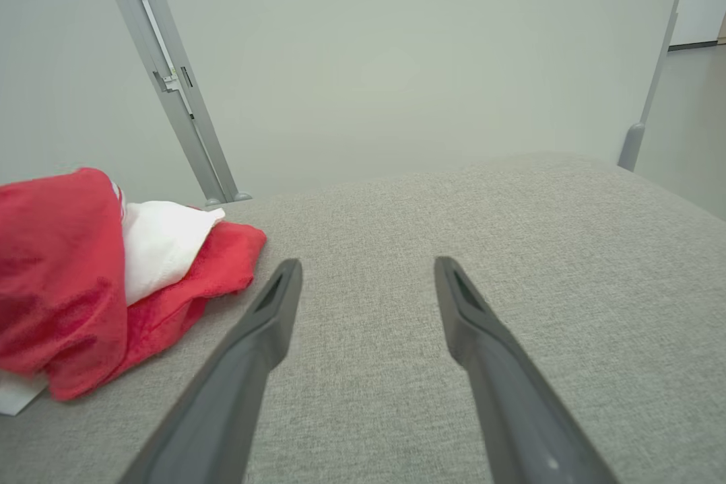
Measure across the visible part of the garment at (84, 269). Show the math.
Actual size ≈ 14.0 cm
Opposite edges: (51, 393), (109, 180)
Size in pixels = √((109 − 51)² + (393 − 180)²) = 221 px
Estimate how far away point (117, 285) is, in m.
0.194
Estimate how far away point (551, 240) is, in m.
0.261
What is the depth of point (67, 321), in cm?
17.6
